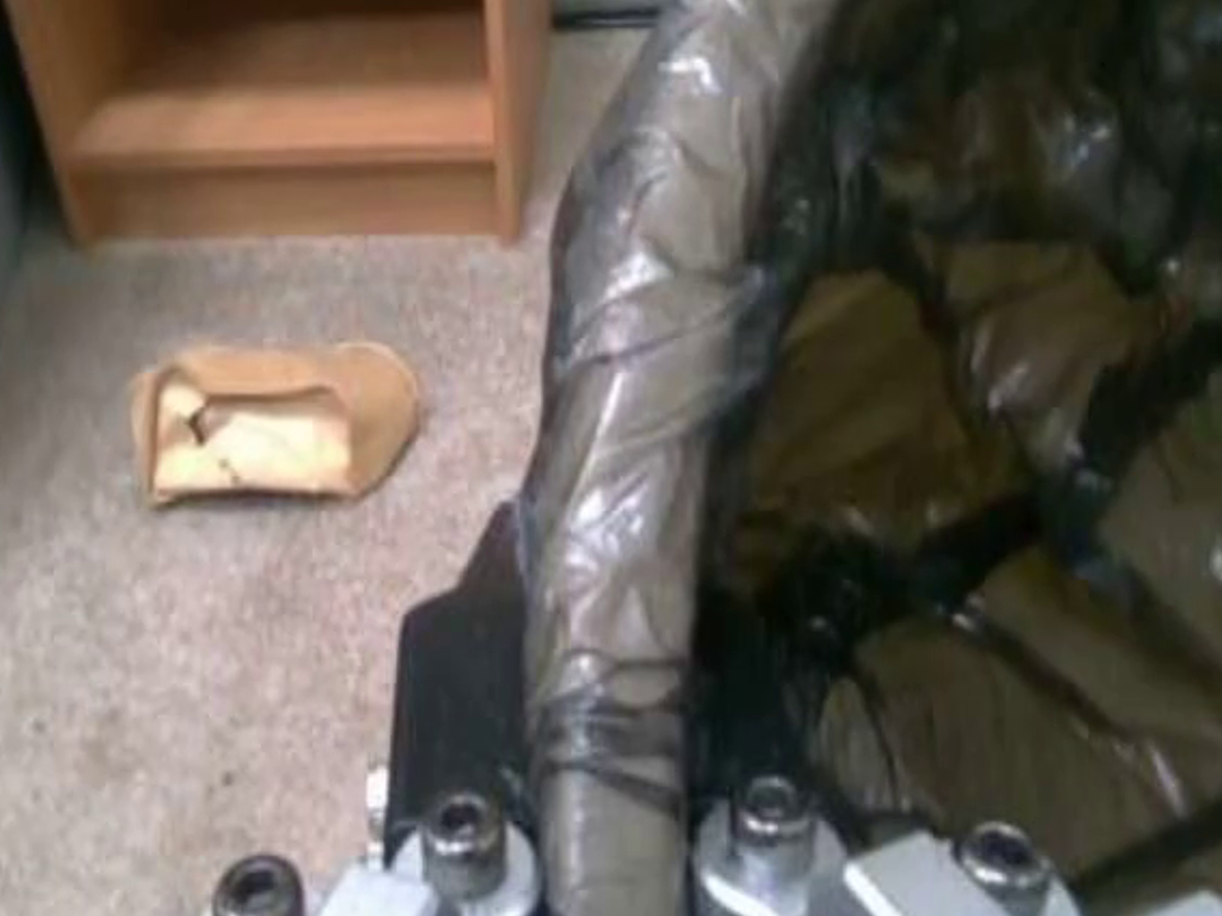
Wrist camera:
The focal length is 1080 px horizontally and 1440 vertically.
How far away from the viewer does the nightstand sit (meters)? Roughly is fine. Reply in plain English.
The nightstand sits 0.94 m from the camera.
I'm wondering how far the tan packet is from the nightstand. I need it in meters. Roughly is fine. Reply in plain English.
distance from the nightstand to the tan packet is roughly 0.30 m
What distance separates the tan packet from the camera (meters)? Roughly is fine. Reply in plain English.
The depth at the tan packet is 0.74 m.
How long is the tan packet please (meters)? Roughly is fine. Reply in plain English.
The maximum extent of the tan packet is roughly 0.20 m.
